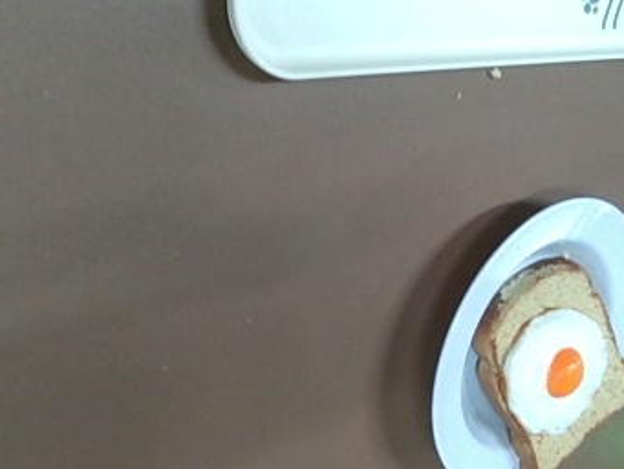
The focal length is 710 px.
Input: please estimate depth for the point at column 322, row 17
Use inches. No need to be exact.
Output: Approximately 14 in
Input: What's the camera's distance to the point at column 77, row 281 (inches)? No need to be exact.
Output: Approximately 13 in
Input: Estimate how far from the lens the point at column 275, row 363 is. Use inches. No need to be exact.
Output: Approximately 16 in
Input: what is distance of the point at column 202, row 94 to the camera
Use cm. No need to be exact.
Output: Approximately 33 cm
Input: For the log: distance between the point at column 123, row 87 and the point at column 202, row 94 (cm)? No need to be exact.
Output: Approximately 4 cm
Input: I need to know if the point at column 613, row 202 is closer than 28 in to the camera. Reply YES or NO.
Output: YES
